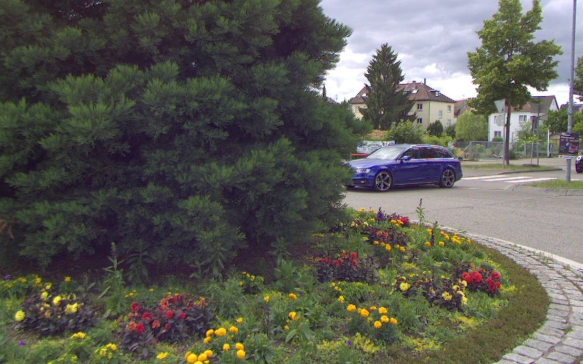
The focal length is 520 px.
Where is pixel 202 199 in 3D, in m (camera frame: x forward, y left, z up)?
(4.26, 0.74, -0.14)

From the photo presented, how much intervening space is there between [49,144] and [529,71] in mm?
29748

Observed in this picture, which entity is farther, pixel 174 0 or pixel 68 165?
pixel 174 0

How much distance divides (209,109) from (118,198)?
110 cm

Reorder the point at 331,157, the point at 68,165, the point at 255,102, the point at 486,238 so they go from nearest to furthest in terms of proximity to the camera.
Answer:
the point at 68,165
the point at 255,102
the point at 331,157
the point at 486,238

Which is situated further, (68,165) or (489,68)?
(489,68)

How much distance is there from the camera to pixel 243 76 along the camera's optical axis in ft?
16.7

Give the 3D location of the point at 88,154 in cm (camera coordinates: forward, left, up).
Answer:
(461, 186, 24)

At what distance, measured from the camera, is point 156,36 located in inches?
191

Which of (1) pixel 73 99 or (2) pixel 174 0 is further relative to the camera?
(2) pixel 174 0

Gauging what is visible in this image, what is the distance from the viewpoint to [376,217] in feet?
24.6

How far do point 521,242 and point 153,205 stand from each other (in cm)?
610

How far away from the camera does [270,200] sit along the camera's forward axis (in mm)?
4938

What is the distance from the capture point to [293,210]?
493cm

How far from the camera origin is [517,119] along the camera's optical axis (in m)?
81.5

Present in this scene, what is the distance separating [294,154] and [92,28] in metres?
2.37

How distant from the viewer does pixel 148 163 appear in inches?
176

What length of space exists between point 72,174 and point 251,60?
209cm

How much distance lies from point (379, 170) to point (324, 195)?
10345mm

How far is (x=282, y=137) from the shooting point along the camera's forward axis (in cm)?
488

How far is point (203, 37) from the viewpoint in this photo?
468 cm

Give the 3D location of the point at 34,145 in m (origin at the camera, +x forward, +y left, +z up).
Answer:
(4.37, 2.24, 0.30)

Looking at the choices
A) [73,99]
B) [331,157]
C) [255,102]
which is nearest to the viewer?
[73,99]
